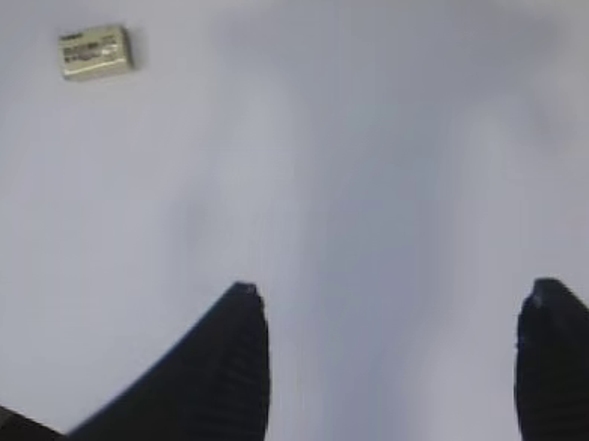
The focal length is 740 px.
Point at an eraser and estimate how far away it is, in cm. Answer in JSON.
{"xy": [97, 50], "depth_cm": 36.9}
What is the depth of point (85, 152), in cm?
37.5
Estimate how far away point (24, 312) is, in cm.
36.8
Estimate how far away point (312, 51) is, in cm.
37.5
